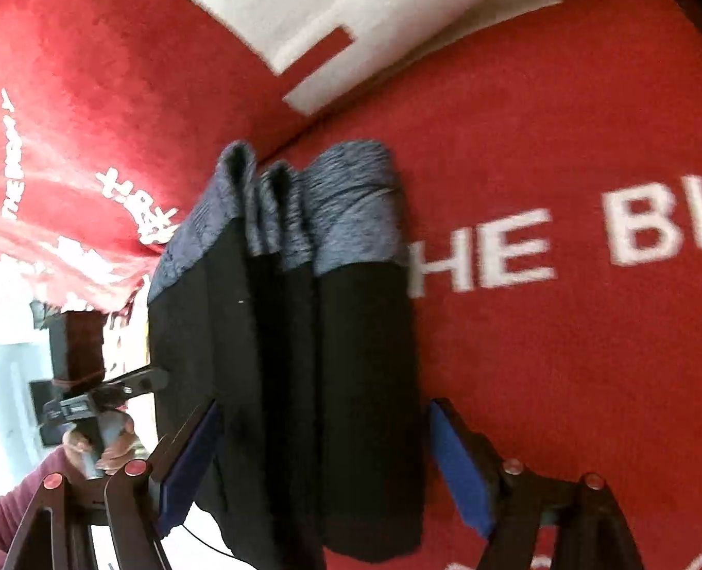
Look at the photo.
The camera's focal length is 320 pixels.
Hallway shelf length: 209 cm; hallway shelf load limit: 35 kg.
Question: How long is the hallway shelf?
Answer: 209 cm.

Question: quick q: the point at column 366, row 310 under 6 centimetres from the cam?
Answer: No.

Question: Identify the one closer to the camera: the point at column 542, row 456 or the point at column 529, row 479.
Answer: point at column 529, row 479

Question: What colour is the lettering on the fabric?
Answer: The lettering is white.

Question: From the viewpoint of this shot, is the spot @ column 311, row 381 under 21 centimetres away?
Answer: Yes.

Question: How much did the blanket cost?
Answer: Can't tell from the photo.

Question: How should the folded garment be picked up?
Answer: Grip all its layers together and lift it gently so it stays folded.

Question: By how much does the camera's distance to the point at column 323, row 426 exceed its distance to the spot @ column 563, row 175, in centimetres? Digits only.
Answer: 2.4

